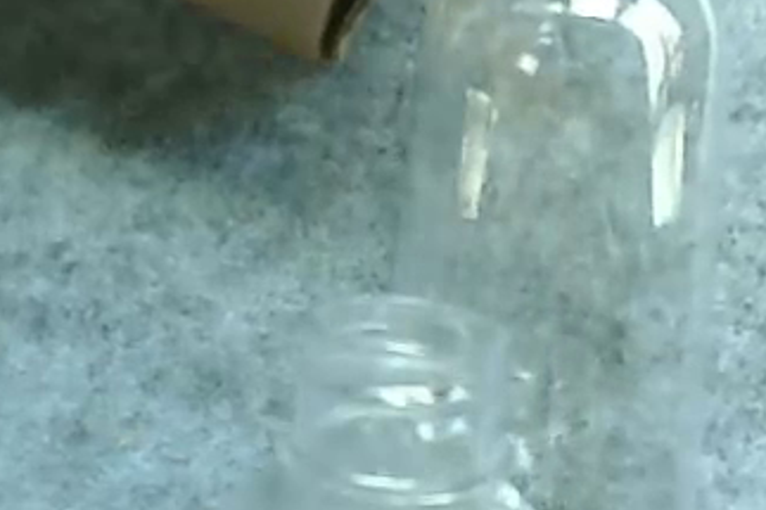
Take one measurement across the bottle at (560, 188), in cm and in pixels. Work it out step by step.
Physical size ~ 4.6 cm
Endpoints: (412, 180), (713, 198)
Size in the image = sqrt((713 - 412)**2 + (198 - 180)**2) = 302 px
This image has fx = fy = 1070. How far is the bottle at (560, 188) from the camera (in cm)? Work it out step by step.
Depth = focal length * physical size / size in the image = 1070 * 4.6 / 302 = 16.3 cm
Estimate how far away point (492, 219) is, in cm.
15.8
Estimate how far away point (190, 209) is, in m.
0.152
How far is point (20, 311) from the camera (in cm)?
14.9
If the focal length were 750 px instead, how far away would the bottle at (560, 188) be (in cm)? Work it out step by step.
Depth = focal length * physical size / size in the image = 750 * 4.6 / 302 = 11.4 cm
